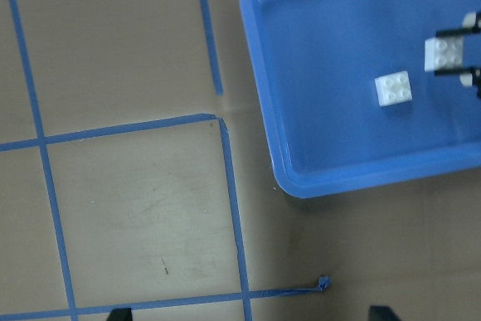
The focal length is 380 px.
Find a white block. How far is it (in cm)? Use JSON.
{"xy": [392, 86], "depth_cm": 45.1}
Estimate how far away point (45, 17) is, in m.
0.494
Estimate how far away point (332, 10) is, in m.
0.464
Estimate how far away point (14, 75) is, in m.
0.505
